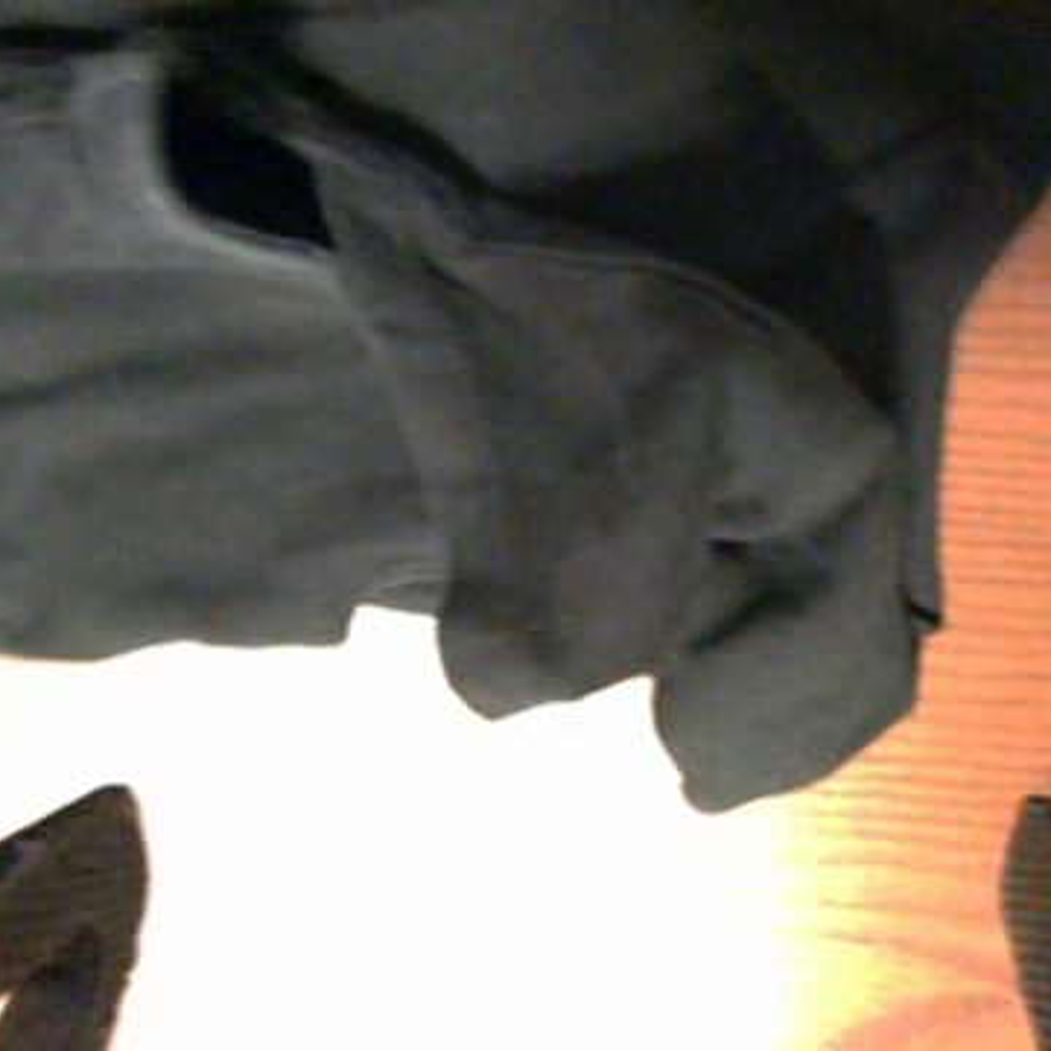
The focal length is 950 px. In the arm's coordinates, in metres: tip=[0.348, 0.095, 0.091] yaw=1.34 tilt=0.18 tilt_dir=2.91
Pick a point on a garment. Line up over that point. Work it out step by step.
Garment: at (68, 421)
Going straight down, the gripper lands at: (577, 589)
Gap right in the image ≈ -0.101 m
Gap up in the image ≈ 0.030 m
Image right, in the arm's axes = (cos(yaw), sin(yaw)) = (cos(1.34), sin(1.34)) = (0.229, 0.973)
Image up, in the arm's axes = (-sin(yaw), cos(yaw)) = (-0.973, 0.229)
Move = gap right × image right + gap up × image up = -0.101 × (0.229, 0.973) + 0.030 × (-0.973, 0.229) = (-0.052, -0.091) m
New position = tip + move = (0.348, 0.095) + (-0.052, -0.091) = (0.296, 0.004) m
Length of the move = √((-0.052)² + (-0.091)²) = 0.105 m
Already lined up (within 0.02 m)? 0.105 ≥ 0.02, so no
